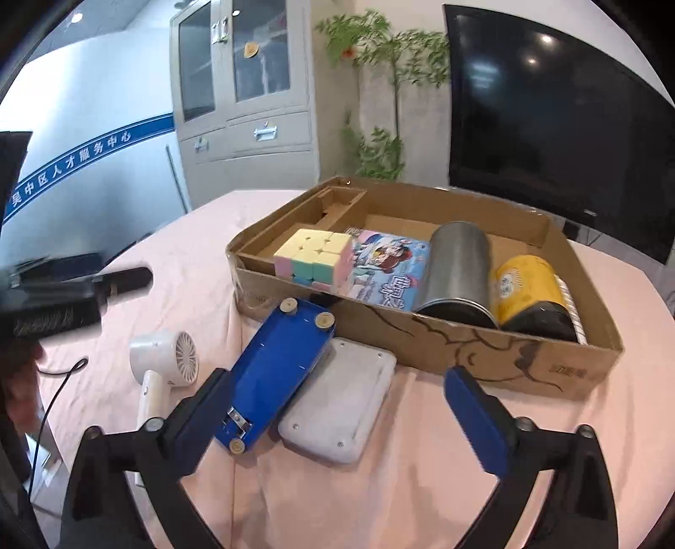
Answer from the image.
The camera sees the box wall at (464,351) at a depth of 19.0 centimetres.
Going straight from the blue case at (270,380) to the box wall at (464,351) covers 15.6 centimetres.
The z-distance from the camera to the blue case at (270,380) is 18.4 centimetres.
Looking through the camera, the spot at (441,370) is about 21.4 centimetres away.
Straight-line distance, the spot at (241,260) to the spot at (171,378): 14.4 centimetres.
Comparing how far the spot at (381,468) and the spot at (241,260) are from the camera, the farther is the spot at (241,260).
In this image, the depth of the spot at (147,185) is roughly 102.9 centimetres.
